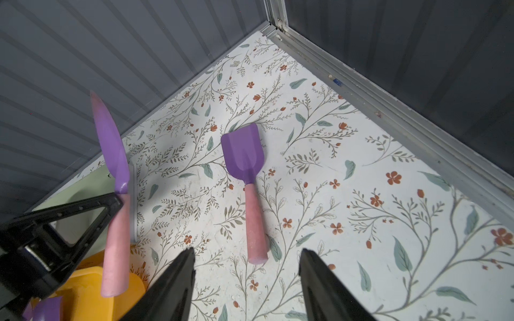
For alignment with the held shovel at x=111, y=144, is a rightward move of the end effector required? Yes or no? No.
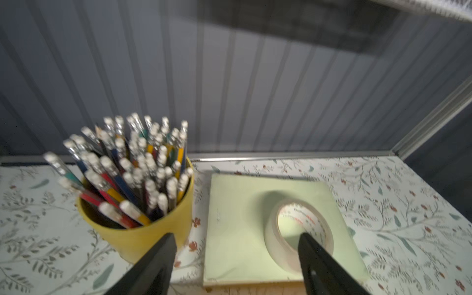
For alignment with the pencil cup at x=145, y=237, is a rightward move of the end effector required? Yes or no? No.
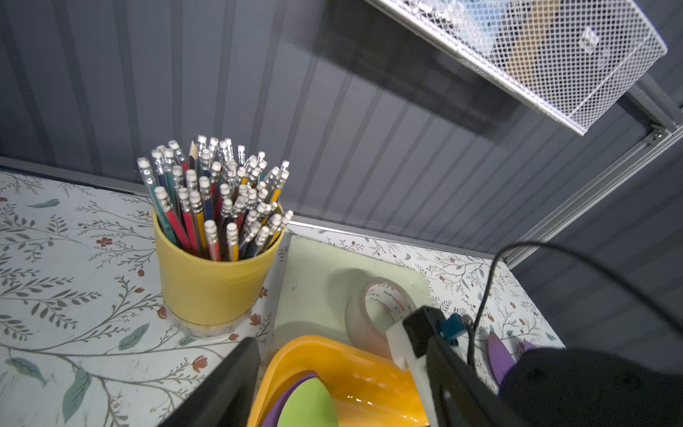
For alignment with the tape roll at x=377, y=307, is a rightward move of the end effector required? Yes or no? Yes.
